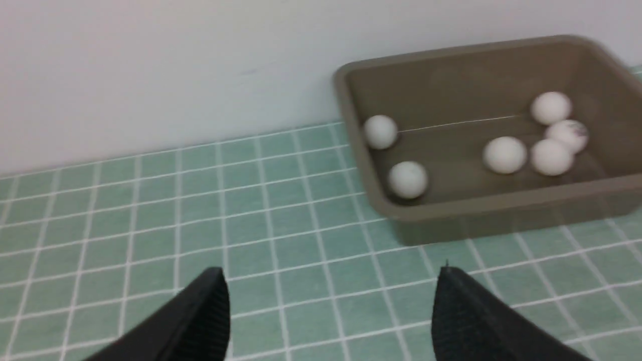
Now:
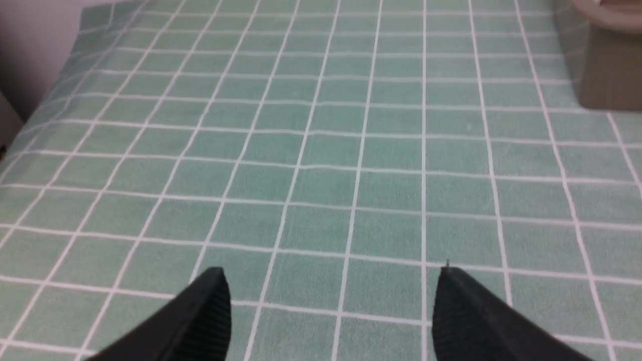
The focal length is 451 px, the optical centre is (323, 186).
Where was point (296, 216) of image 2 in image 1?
out of view
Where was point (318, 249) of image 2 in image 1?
out of view
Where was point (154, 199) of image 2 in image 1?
out of view
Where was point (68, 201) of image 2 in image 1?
out of view
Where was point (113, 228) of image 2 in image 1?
out of view
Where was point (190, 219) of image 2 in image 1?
out of view
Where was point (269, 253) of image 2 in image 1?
out of view
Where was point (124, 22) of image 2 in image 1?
out of view
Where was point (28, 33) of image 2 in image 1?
out of view
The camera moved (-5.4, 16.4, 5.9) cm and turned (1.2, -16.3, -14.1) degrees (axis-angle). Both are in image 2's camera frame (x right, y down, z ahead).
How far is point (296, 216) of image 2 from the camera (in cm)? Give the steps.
Match in image 1: out of view, so can't triangulate
Depth ≈ 31.3 cm
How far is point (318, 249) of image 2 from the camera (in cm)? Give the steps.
Match in image 1: out of view, so can't triangulate
Depth ≈ 29.3 cm
